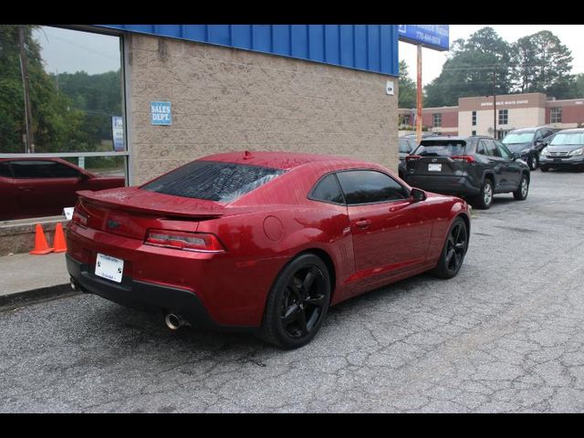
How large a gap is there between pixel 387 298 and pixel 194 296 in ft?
8.21

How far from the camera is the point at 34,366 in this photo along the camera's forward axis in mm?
3729

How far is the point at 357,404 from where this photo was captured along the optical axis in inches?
126

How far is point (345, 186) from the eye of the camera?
15.4 feet

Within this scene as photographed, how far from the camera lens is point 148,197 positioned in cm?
401

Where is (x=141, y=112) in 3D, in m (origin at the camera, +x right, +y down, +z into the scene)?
(-2.20, -1.56, 7.95)

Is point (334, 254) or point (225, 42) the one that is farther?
point (225, 42)

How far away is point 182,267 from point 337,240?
1.39m

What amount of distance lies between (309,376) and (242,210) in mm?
1201

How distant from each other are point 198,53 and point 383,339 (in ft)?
19.5

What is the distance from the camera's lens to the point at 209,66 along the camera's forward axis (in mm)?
8664

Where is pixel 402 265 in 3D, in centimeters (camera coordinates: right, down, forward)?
(107, 46, 524)

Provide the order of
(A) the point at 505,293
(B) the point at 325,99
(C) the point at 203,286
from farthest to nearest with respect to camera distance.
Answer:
(B) the point at 325,99 > (A) the point at 505,293 > (C) the point at 203,286

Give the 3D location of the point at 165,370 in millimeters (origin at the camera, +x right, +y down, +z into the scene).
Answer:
(-852, 1024, 3650)

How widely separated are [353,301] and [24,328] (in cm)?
292

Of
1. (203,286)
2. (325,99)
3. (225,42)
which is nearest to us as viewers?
(203,286)

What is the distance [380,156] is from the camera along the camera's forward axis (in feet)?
41.1

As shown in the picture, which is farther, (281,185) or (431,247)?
(431,247)

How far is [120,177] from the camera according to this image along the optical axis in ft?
26.3

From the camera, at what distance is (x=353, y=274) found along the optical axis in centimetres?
457

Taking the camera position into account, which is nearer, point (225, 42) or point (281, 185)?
point (281, 185)

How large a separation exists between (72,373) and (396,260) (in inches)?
116

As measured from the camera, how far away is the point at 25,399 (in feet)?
10.7
